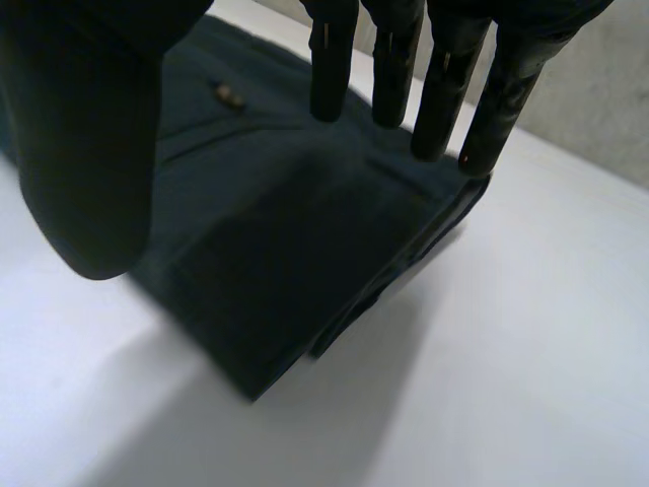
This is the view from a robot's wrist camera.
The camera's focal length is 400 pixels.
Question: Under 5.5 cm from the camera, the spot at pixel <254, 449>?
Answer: No.

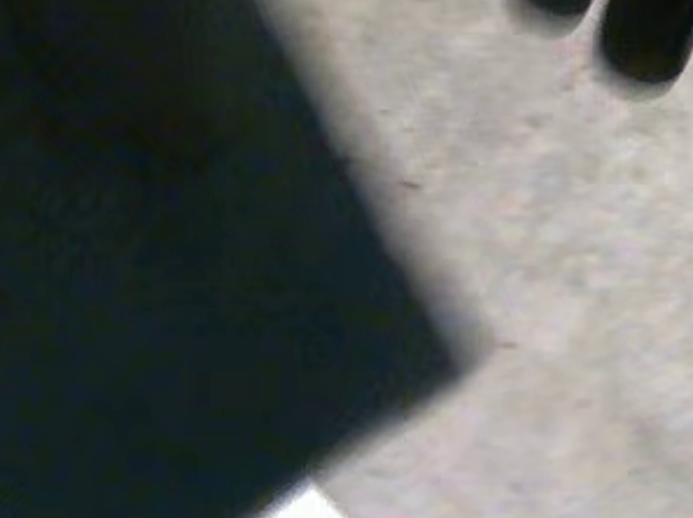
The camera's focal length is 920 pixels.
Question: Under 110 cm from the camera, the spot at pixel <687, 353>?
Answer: Yes.

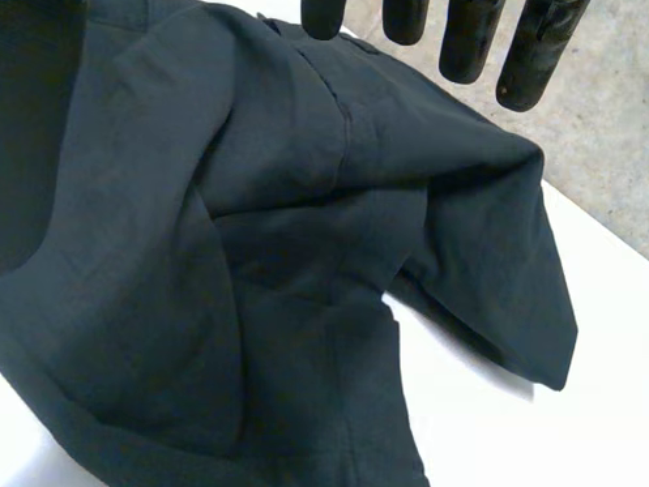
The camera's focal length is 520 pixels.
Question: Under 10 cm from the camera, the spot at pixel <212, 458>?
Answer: No.

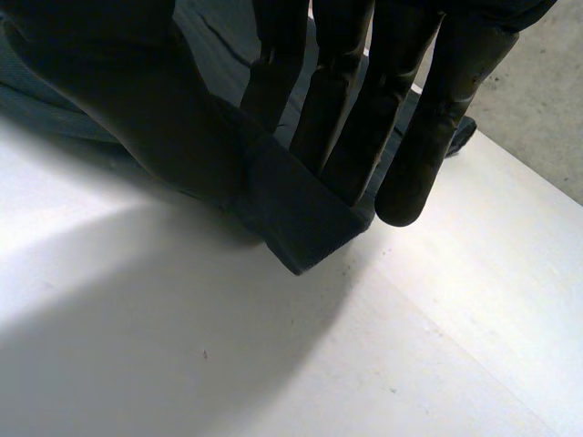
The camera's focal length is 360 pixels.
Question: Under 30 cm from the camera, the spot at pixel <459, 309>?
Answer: Yes.

